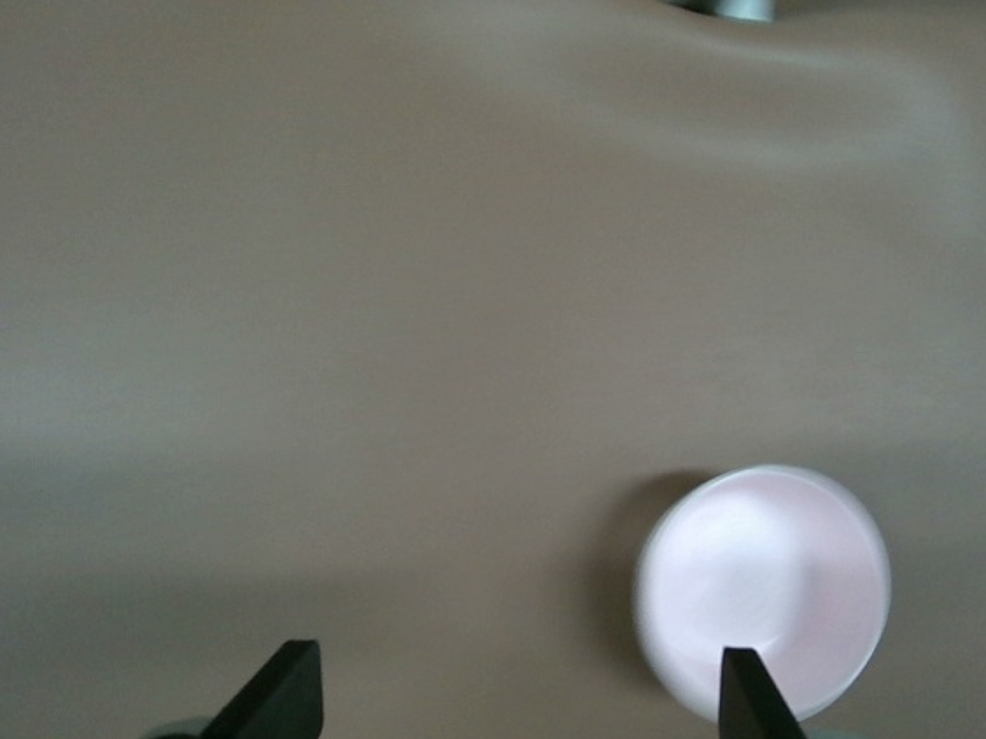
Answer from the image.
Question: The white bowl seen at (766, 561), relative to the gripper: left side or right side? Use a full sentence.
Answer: In the photo, the white bowl seen at (766, 561) is found to the right of the gripper.

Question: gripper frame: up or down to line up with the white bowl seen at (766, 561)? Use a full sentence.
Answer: To aim directly at the white bowl seen at (766, 561), the end effector must shift, in its own frame, down.

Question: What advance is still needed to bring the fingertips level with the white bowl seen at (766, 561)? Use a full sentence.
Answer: The remaining forward travel before the fingers are even with the white bowl seen at (766, 561) is 7.5 inches.

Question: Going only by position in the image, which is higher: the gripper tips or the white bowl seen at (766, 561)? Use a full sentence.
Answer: In the image, the white bowl seen at (766, 561) appears higher than the gripper tips.

